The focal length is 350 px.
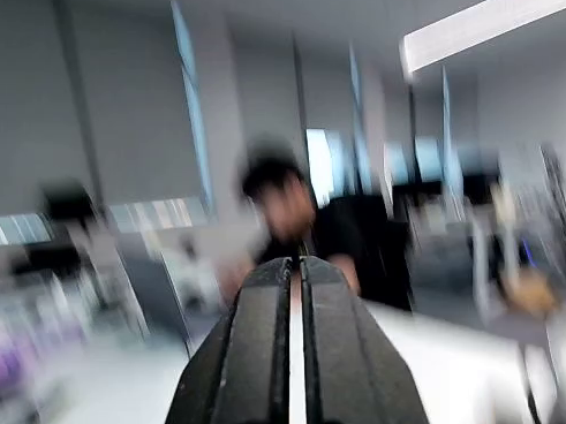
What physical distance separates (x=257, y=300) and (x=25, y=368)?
910 mm

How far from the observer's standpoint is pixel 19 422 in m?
0.57

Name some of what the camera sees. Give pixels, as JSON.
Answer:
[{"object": "ceiling light", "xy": [517, 22]}]

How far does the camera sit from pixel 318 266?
87mm

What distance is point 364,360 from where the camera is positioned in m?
0.06

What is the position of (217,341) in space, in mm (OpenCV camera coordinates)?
(-12, 25, 64)

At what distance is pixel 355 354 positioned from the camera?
5.9 centimetres

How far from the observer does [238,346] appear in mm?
62

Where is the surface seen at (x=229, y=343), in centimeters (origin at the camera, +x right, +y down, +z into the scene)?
(-1.0, 2.5, 6.3)

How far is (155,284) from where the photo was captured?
84.3 cm

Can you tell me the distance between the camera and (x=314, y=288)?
7.6cm

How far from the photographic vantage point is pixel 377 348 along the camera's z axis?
0.200 feet
